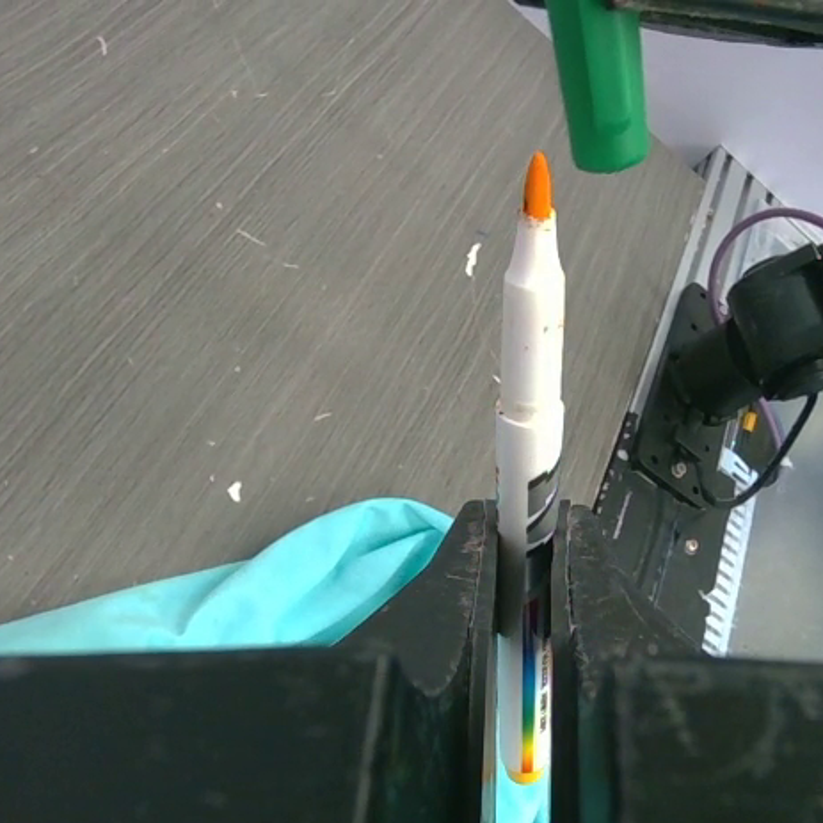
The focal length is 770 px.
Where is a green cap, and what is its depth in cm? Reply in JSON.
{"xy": [594, 34], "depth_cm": 9.2}
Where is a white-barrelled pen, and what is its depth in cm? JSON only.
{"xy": [532, 413], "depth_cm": 10.7}
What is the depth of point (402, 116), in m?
0.544
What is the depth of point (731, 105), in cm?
73.0
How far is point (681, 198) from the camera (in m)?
0.703
